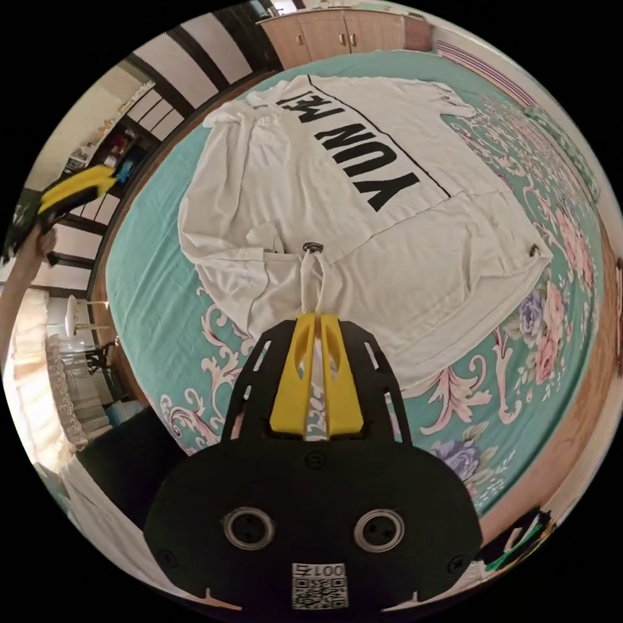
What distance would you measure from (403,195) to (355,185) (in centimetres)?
6.4

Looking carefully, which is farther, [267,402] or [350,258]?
[350,258]

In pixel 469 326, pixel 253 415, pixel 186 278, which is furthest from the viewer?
pixel 186 278

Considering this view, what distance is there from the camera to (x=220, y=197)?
0.671ft

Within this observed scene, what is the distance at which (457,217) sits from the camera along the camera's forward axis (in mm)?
171

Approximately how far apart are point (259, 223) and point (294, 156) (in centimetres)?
11.7

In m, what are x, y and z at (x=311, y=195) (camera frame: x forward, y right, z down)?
(0.202, -0.004, -0.155)

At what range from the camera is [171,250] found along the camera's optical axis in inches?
9.97

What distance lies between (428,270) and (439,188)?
0.128 metres

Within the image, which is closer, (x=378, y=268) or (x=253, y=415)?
(x=253, y=415)

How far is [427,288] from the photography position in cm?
17.8

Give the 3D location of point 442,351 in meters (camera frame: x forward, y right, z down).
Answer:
(0.171, 0.143, 0.038)

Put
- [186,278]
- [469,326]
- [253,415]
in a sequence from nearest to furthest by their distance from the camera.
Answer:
1. [253,415]
2. [469,326]
3. [186,278]

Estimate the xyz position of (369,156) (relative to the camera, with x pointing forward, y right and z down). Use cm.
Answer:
(19.3, 8.0, -23.0)

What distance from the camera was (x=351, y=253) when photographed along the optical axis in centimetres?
19.5

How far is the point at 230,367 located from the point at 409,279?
0.242m

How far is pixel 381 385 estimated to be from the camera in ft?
0.237

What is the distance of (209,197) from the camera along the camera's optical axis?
199 millimetres

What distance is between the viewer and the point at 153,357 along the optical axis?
0.247m

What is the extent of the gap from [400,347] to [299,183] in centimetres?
23.7

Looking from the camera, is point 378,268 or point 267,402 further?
point 378,268

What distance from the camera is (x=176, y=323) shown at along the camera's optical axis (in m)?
0.240

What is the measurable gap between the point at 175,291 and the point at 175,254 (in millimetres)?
69
